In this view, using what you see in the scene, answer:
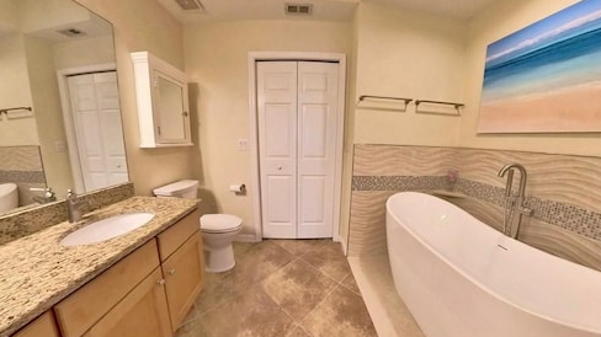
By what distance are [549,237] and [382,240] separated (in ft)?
3.70

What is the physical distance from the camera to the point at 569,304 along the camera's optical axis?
1.03m

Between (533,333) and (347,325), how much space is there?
912 millimetres

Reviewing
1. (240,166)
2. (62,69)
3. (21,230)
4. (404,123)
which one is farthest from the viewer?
(240,166)

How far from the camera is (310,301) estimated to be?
5.16 ft

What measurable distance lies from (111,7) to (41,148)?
982 millimetres

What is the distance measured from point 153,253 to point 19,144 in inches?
29.8

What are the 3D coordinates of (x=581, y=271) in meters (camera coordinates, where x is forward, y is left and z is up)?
(1.03, -1.35, -0.49)

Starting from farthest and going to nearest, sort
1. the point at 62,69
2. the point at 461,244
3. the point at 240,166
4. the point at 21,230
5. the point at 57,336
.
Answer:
the point at 240,166, the point at 461,244, the point at 62,69, the point at 21,230, the point at 57,336

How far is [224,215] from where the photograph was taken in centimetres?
206

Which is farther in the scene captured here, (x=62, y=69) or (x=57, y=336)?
(x=62, y=69)

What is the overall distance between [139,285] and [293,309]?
3.13ft

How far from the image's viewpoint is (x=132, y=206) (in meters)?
1.41

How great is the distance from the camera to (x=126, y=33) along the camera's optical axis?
1.56 m

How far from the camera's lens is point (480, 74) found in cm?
180

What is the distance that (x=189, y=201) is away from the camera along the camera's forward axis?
146 centimetres

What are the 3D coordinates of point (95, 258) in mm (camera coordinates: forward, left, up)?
(816, 746, -332)

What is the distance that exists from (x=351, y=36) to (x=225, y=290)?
8.07 feet

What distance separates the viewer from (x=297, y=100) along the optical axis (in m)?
2.23

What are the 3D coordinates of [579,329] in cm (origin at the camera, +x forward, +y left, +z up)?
(69, -90, -52)

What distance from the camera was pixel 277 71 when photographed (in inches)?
86.0

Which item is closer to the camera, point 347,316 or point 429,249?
point 429,249
